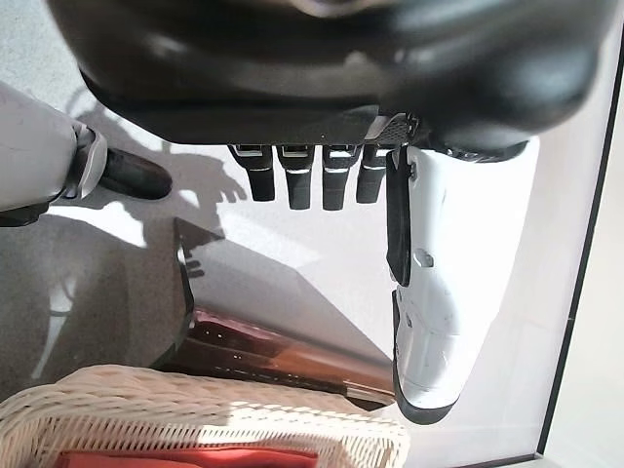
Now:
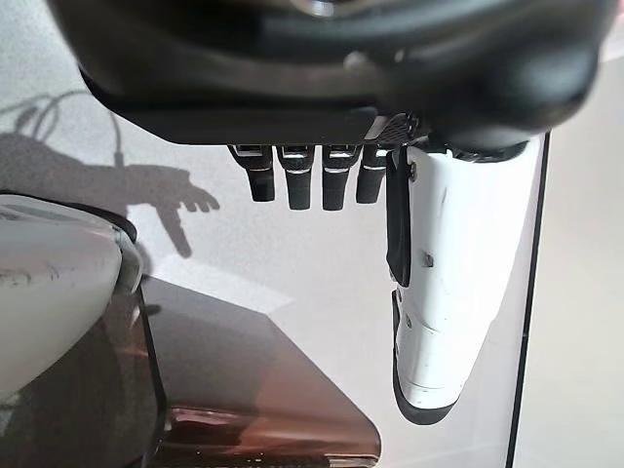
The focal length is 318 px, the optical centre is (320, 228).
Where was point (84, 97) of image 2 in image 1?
hidden
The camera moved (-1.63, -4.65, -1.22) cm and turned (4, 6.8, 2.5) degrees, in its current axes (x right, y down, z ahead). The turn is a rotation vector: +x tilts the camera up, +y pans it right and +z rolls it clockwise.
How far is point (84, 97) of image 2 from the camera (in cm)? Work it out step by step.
Same point in image 1: hidden, so can't triangulate
Depth: about 51.3 cm
